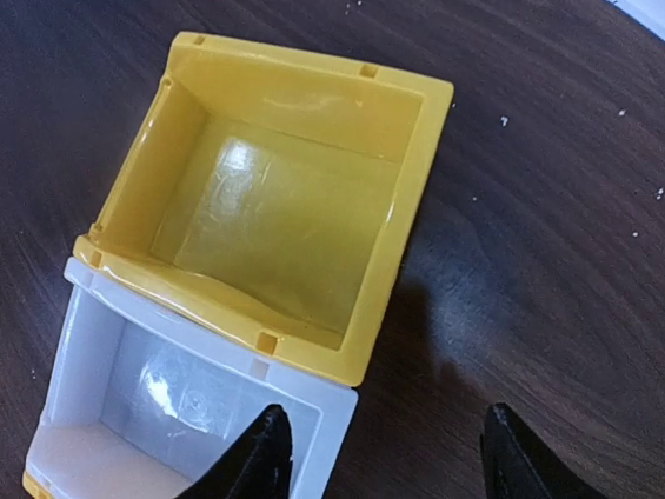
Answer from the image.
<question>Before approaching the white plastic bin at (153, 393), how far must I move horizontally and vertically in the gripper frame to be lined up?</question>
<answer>0.140 metres to the left / 0.094 metres down</answer>
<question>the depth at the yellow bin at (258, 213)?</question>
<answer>around 0.224 metres</answer>
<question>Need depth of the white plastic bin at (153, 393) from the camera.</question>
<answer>around 0.200 metres</answer>
